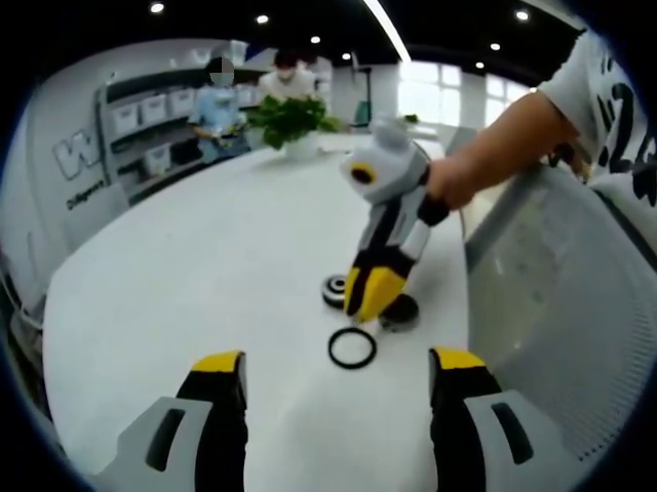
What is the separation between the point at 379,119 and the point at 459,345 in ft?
0.796

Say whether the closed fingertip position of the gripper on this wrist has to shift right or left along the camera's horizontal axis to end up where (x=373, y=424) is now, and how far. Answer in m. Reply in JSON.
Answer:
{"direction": "right", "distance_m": 0.028}

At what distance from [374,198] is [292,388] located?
210 mm

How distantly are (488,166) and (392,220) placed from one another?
146 mm

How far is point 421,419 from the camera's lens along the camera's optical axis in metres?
0.130

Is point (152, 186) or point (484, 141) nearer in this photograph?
point (484, 141)

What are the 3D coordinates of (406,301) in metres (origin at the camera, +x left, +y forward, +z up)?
(-0.075, 0.216, -0.052)

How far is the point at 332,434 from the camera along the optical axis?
12.8 cm

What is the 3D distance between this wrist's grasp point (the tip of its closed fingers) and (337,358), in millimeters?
84

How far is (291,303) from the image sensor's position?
24.6 cm

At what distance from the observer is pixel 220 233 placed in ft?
1.286

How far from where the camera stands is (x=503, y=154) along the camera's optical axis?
190mm

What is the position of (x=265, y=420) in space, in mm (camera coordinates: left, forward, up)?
(57, 135, -140)

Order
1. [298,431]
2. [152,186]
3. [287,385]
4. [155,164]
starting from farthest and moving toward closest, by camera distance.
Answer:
[152,186] → [155,164] → [287,385] → [298,431]

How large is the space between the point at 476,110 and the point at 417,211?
513.4 cm

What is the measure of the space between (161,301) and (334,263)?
266 mm

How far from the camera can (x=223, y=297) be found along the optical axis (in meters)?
0.252

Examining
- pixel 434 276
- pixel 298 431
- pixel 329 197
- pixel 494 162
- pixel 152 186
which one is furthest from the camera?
pixel 152 186

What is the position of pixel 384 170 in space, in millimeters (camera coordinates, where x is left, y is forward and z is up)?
(-48, 194, 77)

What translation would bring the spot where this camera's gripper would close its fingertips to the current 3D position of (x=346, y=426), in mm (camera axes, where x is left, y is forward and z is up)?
(-6, 17, -81)

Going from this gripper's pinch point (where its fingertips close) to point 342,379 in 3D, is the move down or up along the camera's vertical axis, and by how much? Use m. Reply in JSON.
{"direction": "down", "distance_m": 0.054}

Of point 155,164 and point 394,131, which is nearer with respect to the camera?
point 394,131

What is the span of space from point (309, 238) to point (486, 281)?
0.300 metres

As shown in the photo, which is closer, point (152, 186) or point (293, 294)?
point (293, 294)

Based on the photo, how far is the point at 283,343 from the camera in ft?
0.661

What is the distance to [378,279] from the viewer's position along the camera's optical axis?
0.600 ft

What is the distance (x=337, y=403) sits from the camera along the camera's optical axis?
15.1 cm
